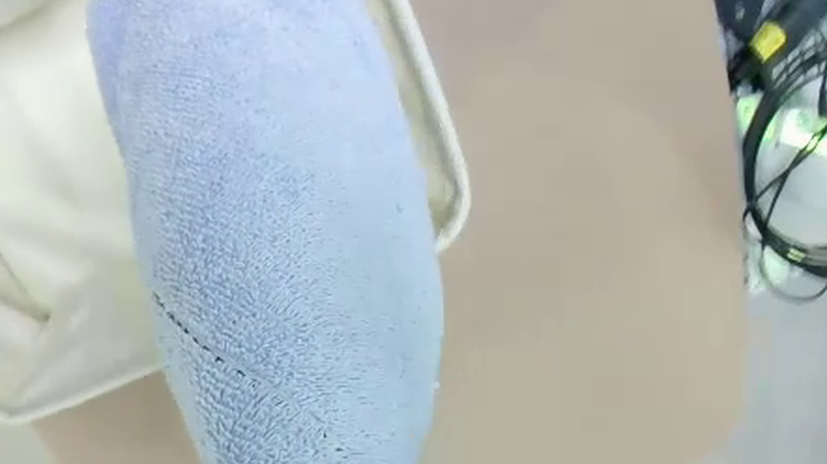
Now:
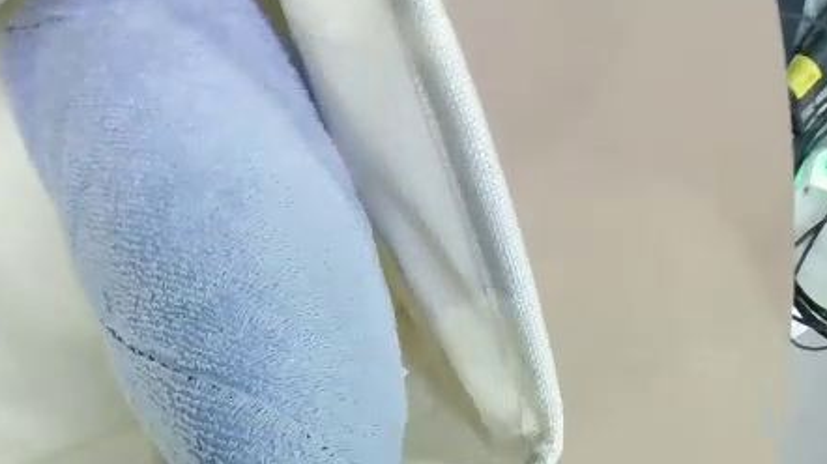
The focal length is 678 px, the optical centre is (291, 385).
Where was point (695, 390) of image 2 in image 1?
[647, 283]
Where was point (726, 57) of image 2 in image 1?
[657, 3]
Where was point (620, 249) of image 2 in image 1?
[567, 146]
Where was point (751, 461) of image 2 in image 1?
[712, 368]
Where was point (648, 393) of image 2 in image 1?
[602, 277]
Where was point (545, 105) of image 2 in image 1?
[499, 29]
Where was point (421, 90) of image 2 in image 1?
out of view
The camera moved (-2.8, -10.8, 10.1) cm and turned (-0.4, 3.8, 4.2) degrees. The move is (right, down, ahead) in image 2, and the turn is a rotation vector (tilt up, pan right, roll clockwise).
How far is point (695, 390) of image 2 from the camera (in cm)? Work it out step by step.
Match in image 1: (647, 283)
Lens distortion: too large to triangulate
Depth ≈ 40.5 cm
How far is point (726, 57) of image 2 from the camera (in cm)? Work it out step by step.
Match in image 1: (657, 3)
Lens distortion: too large to triangulate
Depth ≈ 28.9 cm
